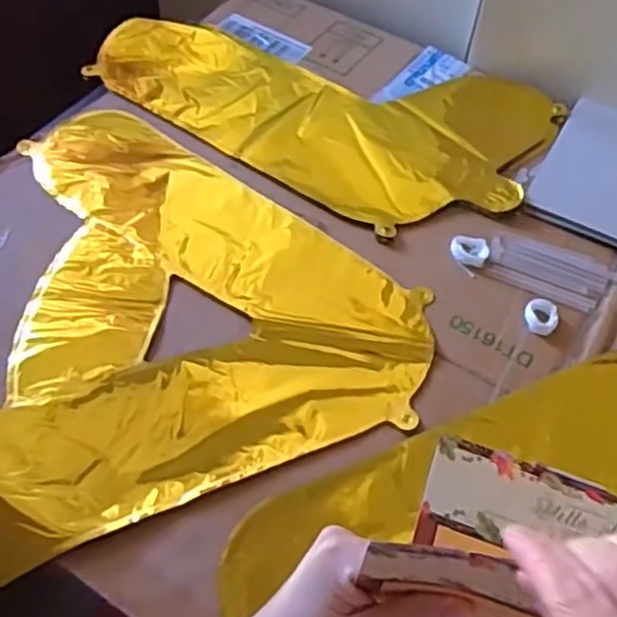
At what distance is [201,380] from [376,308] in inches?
5.48

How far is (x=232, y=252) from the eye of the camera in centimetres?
58.3

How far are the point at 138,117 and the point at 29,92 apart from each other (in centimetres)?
58.1

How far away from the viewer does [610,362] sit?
0.540 meters

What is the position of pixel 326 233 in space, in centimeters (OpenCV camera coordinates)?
(1.5, -6.0, 59.8)

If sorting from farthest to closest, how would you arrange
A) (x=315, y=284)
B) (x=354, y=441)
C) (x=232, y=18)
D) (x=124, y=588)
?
(x=232, y=18) > (x=315, y=284) > (x=354, y=441) > (x=124, y=588)

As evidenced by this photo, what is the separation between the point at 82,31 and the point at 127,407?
0.862 meters

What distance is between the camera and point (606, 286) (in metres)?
0.585

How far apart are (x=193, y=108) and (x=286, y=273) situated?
0.221 m

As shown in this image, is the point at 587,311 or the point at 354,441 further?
the point at 587,311

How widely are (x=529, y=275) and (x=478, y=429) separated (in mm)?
147

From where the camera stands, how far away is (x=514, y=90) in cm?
72.3

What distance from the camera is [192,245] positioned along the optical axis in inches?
23.17

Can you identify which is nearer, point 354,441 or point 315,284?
point 354,441

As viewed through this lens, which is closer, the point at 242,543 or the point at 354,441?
the point at 242,543

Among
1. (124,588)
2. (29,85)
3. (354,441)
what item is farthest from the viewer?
(29,85)

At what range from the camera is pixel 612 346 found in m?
0.550

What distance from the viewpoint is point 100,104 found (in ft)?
2.291

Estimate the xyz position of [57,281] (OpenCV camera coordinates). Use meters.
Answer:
(-0.190, -0.021, 0.565)

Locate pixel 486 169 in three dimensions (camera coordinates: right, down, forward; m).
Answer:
(0.155, -0.120, 0.641)

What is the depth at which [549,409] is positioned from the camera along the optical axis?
0.518m

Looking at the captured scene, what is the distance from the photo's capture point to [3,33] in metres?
1.065

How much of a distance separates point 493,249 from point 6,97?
85.5 centimetres
